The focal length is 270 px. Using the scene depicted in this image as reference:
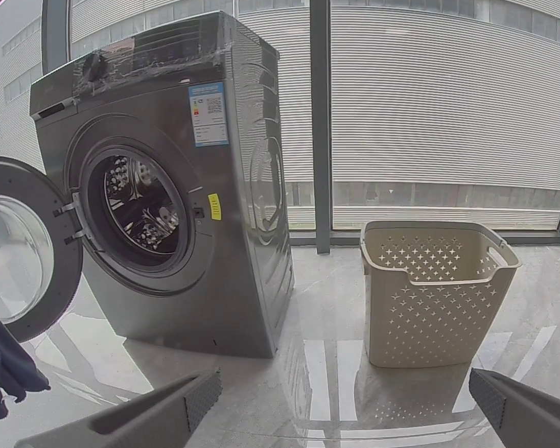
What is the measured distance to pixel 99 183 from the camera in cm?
65.9

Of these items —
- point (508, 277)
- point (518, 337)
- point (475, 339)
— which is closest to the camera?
point (508, 277)

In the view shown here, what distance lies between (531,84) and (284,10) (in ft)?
4.030

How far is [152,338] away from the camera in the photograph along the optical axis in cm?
80.1

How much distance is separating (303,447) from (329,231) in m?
0.889

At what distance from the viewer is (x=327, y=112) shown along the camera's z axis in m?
1.006

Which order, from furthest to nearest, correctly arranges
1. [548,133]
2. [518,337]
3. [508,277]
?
[548,133]
[518,337]
[508,277]

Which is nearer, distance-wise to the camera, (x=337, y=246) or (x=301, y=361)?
(x=301, y=361)

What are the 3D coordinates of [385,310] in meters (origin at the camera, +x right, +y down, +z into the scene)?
(0.234, 0.199, 0.550)

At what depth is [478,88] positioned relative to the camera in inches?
36.93

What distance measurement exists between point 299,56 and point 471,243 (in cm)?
101.4

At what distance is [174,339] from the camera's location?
0.771 m

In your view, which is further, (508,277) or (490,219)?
(490,219)

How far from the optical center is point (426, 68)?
96.9cm

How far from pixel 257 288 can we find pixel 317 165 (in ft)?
2.163

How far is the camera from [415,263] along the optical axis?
72.7cm

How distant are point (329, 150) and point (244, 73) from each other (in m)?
0.654

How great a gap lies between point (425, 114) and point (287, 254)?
89.6cm

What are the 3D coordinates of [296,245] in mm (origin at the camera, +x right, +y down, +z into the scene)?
(81, 109, 1364)

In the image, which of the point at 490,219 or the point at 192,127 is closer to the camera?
the point at 192,127

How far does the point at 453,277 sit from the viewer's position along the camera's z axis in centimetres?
70.7

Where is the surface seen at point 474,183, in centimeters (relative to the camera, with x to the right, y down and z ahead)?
(98.7, -22.4, 112.1)

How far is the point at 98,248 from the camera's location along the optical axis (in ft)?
2.276
